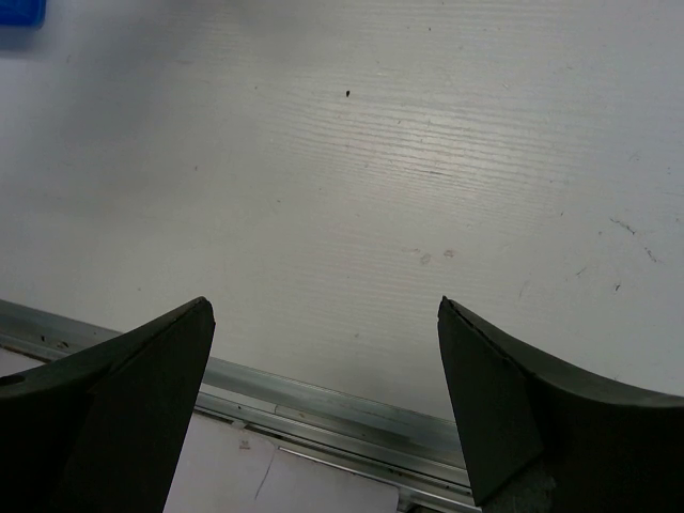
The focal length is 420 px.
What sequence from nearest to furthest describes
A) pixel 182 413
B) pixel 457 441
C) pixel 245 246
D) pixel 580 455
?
pixel 580 455
pixel 182 413
pixel 457 441
pixel 245 246

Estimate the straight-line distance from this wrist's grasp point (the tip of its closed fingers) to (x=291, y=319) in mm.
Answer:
146

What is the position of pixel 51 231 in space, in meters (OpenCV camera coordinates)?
(-0.235, -0.026, 0.334)

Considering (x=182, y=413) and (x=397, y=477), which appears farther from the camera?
(x=397, y=477)

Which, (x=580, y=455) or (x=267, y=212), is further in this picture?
(x=267, y=212)

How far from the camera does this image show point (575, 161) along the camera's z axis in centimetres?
24.9

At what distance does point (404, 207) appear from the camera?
0.891 feet

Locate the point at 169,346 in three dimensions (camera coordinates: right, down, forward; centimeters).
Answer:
(-4.7, 2.3, 11.2)

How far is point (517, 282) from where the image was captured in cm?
25.7

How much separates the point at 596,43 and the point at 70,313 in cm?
41.6

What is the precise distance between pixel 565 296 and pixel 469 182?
0.297 ft

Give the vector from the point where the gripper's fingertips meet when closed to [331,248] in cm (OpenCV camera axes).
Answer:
(-0.1, -2.6, 13.3)

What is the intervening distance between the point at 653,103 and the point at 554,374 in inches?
9.41

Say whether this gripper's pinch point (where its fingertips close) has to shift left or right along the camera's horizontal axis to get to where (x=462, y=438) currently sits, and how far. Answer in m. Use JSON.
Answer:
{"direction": "right", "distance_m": 0.041}

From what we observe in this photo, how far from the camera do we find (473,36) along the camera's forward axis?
0.853 feet

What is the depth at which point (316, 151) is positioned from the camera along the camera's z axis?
28.4 cm

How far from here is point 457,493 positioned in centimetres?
26.9

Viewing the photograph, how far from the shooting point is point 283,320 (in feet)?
0.957

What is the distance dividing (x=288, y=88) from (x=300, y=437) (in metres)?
0.243

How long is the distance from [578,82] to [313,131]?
16.6cm

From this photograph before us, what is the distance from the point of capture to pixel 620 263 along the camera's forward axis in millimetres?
244

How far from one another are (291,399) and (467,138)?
0.691 ft

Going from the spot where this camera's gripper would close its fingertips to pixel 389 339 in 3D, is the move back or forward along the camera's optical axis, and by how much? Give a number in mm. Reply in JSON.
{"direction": "forward", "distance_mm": 126}

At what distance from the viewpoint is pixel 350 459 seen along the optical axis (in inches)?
11.12

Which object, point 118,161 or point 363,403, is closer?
point 363,403

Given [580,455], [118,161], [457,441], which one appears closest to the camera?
[580,455]

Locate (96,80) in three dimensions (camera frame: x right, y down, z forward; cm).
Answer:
(-19.1, -14.2, 32.2)
